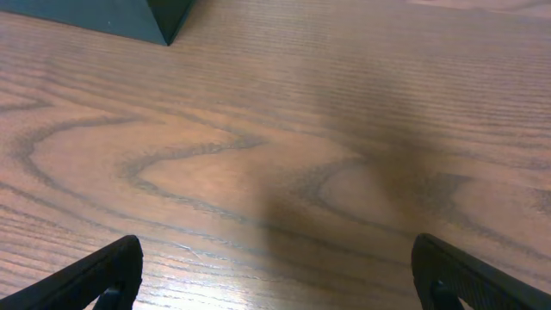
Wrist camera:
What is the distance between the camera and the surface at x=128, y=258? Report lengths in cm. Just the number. 8.9
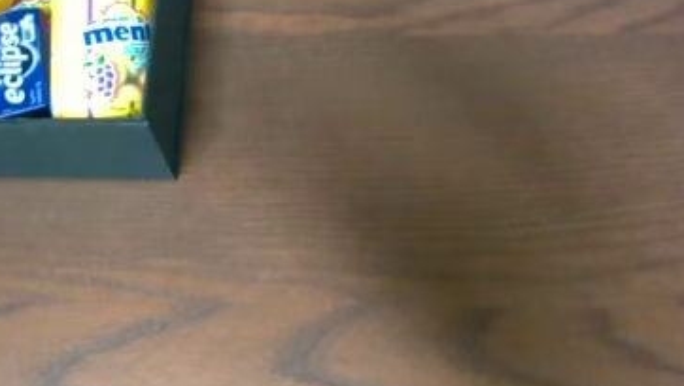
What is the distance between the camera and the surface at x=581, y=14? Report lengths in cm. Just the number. 43.0
